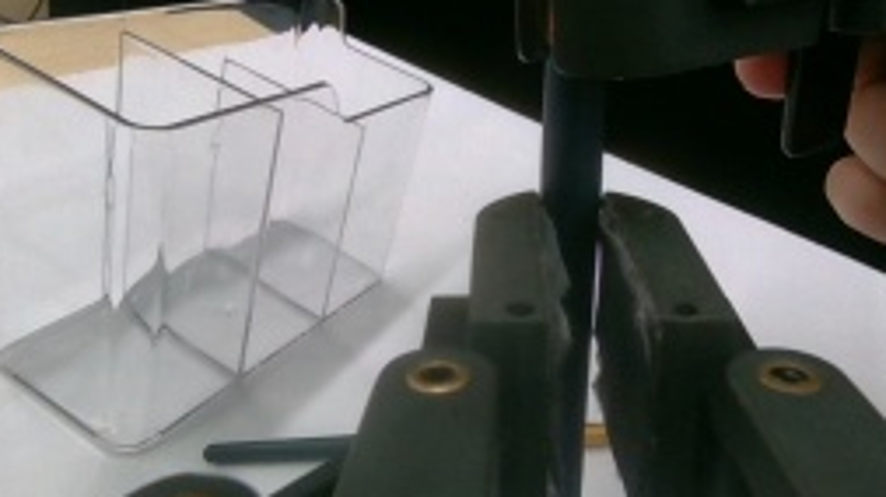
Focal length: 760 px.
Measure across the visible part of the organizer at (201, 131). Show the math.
Physical span: about 12.1 cm
Edge pixels: (196, 3), (221, 391)
Span in the image = sqrt((221 - 196)^2 + (391 - 3)^2) = 389 px
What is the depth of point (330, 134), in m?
0.222
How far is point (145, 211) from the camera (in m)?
0.174
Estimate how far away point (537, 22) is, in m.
0.091
